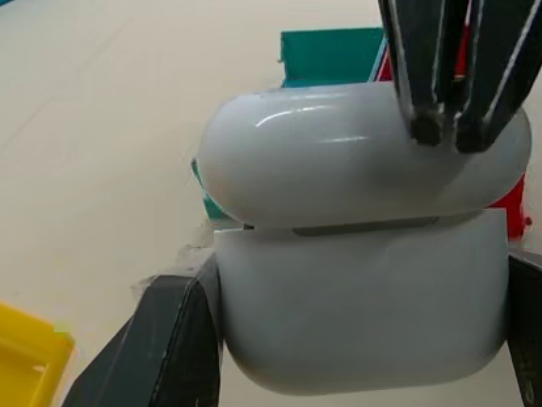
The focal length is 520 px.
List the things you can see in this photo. A white rounded case, black gripper fingers, a yellow object, and green and red objects are visible on a pale surface.
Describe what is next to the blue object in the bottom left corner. The object in the bottom left corner is yellow, not blue, and it sits on a pale surface near a dark gripper finger.
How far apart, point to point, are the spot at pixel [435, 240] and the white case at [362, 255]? approx. 1.2 centimeters
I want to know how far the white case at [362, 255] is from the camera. approx. 8.2 centimeters
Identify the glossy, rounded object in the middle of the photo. It looks like a wireless earbud case with its lid slightly open.
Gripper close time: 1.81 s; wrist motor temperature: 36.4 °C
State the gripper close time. 1.81 s
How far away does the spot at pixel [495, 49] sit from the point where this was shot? approx. 6.2 centimeters
